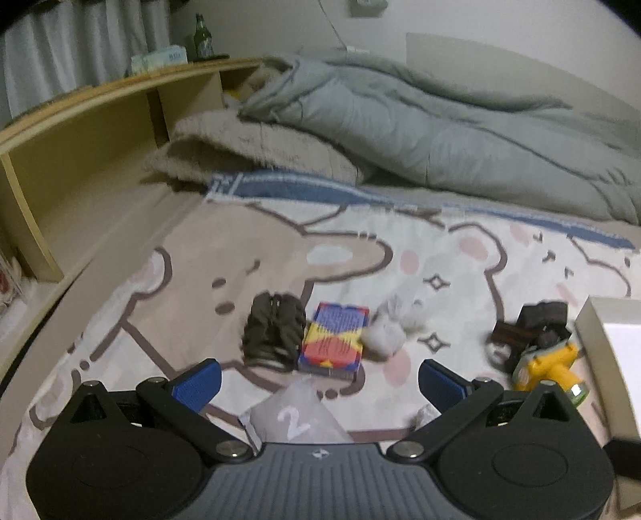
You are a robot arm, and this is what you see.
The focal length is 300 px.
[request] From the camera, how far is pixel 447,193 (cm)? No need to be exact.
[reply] 60 cm
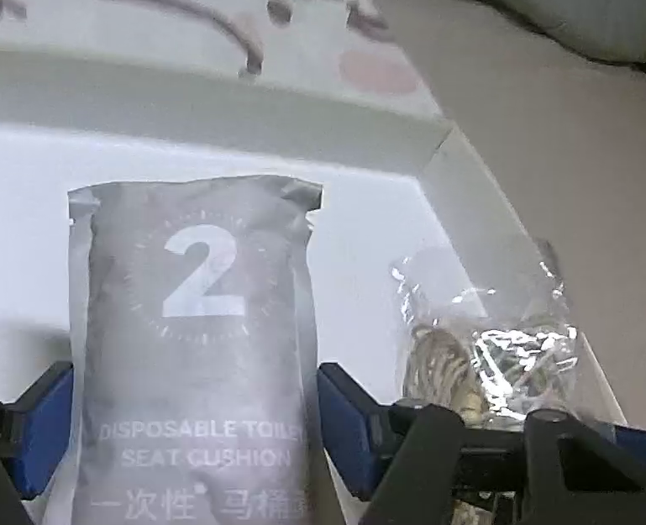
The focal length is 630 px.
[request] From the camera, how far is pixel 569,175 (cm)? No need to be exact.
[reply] 62 cm
